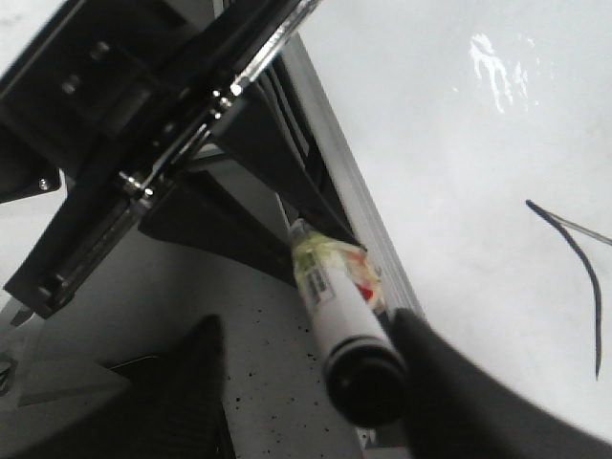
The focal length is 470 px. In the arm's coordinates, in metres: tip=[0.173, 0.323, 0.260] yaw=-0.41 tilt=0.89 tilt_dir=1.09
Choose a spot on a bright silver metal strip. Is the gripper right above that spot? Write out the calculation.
Bright silver metal strip: at (256, 60)
Spot straight below the gripper: (312, 346)
Gap right in the picture ≈ -0.017 m
Gap up in the picture ≈ 0.089 m
Picture right, in the arm's axes = (cos(yaw), sin(yaw)) = (cos(-0.41), sin(-0.41)) = (0.917, -0.399)
Picture up, in the arm's axes = (-sin(yaw), cos(yaw)) = (0.399, 0.917)
Move = gap right × picture right + gap up × picture up = -0.017 × (0.917, -0.399) + 0.089 × (0.399, 0.917) = (0.020, 0.088) m
Target = tip + move = (0.173, 0.323) + (0.020, 0.088) = (0.193, 0.411) m
Distance to move = √(0.020² + 0.088²) = 0.090 m
Lined up (within 0.02 m)? 0.090 ≥ 0.02, so no
